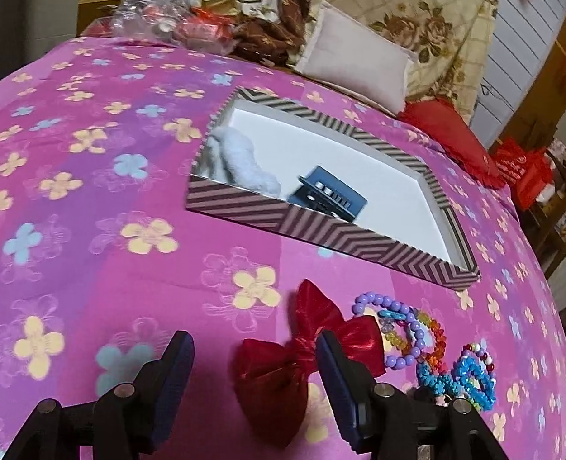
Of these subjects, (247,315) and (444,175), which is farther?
(444,175)

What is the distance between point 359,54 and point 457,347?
93.6 cm

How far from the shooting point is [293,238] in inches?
9.65

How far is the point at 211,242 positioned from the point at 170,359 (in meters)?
0.133

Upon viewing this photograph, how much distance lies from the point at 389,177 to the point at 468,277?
196 mm

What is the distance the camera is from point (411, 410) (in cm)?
6.1

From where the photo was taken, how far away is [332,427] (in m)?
0.146

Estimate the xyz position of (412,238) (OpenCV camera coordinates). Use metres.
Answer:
(0.161, 0.006, 0.320)

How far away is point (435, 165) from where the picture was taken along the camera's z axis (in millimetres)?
575

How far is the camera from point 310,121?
0.388m

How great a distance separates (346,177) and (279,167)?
0.310 feet

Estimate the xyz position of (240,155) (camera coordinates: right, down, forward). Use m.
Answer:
(-0.034, -0.062, 0.224)

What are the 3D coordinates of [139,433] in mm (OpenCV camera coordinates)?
(-37, 53, 52)

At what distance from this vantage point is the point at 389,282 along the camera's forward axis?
25.4cm

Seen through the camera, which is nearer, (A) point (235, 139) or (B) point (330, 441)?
(B) point (330, 441)

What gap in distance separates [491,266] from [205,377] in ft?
1.559

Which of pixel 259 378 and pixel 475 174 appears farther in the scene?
pixel 475 174

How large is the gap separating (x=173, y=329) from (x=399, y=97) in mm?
1008

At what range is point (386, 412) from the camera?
0.062m

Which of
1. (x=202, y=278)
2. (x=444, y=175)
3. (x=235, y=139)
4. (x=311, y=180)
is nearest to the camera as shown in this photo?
(x=202, y=278)

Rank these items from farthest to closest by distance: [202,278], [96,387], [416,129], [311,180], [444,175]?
[416,129] > [444,175] > [311,180] > [202,278] > [96,387]

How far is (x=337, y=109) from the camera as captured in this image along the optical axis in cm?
53.5

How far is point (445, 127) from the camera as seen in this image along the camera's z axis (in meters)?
0.750
